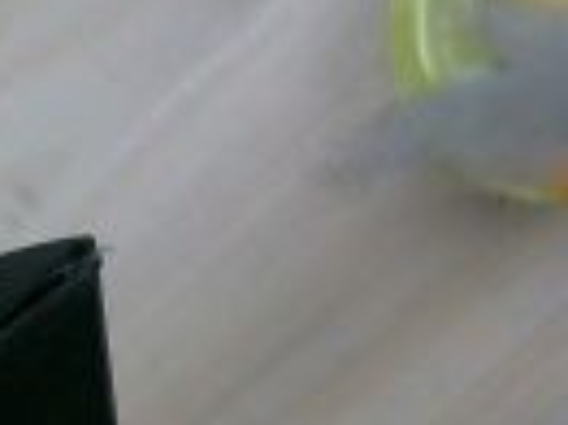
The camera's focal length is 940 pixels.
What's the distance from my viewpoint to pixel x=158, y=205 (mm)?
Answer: It's 291mm away.
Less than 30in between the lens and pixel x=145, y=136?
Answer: yes
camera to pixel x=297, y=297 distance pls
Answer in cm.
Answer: It's roughly 27.9cm from the lens.
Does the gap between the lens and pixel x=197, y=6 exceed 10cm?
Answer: yes
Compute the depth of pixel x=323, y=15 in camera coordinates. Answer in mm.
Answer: Looks like 283mm.
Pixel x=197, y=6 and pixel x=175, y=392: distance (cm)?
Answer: 11.4cm or so.
